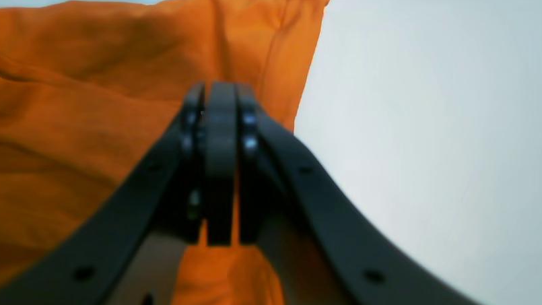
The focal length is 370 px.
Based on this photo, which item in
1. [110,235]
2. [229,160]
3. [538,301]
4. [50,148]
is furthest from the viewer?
[538,301]

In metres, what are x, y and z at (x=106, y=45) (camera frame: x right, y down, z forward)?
(-0.087, -0.057, 0.184)

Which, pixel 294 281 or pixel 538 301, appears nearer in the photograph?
pixel 294 281

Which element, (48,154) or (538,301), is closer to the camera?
(48,154)

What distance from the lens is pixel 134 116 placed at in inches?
7.39

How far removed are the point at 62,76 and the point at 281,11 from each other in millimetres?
124

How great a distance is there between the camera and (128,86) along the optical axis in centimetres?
19.2

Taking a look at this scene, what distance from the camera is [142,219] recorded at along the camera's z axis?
0.218 feet

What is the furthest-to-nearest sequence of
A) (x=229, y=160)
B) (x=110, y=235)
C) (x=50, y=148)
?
(x=50, y=148) → (x=229, y=160) → (x=110, y=235)

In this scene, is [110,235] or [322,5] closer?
[110,235]

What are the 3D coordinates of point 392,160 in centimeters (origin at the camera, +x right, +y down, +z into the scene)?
(6.8, 0.4, 22.1)

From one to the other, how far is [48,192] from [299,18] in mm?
164

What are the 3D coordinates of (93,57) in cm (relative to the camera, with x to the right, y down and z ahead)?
(-9.5, -5.1, 18.6)

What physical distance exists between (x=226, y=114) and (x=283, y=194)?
2.5 centimetres

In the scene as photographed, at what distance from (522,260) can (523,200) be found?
0.035m

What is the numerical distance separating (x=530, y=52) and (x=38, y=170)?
0.281m

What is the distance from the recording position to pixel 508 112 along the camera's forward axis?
225 mm

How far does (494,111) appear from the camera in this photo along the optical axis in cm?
22.5

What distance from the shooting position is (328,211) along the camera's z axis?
0.072 metres

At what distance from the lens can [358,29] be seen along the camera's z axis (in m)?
0.216

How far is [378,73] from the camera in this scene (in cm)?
21.8

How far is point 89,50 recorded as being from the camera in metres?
0.185

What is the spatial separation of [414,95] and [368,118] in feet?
0.094
